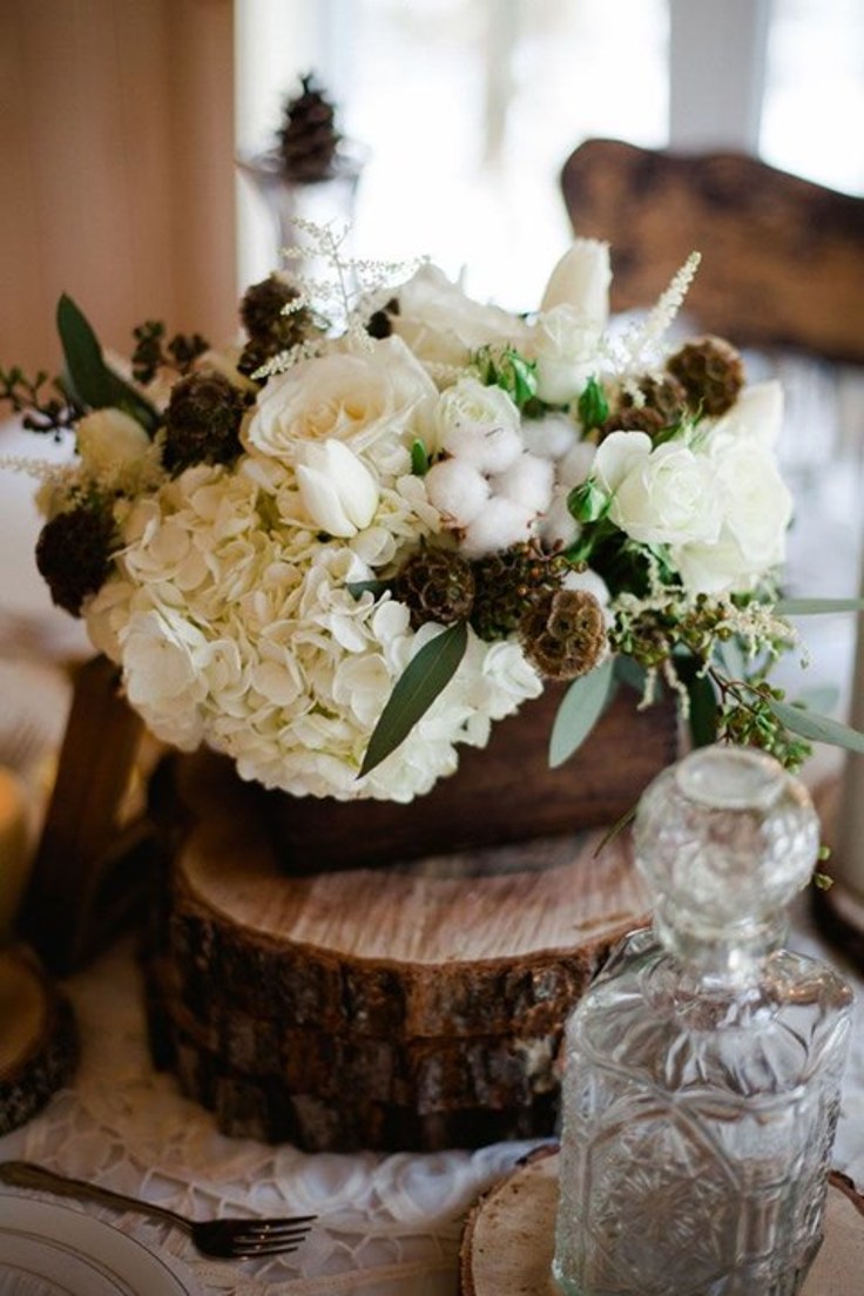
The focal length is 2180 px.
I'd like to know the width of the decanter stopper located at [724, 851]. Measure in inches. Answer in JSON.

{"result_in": 2.7}

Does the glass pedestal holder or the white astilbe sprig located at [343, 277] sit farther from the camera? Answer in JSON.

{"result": "glass pedestal holder"}

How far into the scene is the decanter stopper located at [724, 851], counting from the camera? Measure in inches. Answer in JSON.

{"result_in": 32.9}

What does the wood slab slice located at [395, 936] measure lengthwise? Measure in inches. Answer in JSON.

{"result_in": 9.4}

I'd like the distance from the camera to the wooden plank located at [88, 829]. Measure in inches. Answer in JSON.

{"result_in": 48.3}

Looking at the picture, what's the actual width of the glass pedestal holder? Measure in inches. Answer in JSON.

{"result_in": 3.7}

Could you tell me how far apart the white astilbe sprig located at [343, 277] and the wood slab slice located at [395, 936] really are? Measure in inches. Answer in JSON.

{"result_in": 12.9}

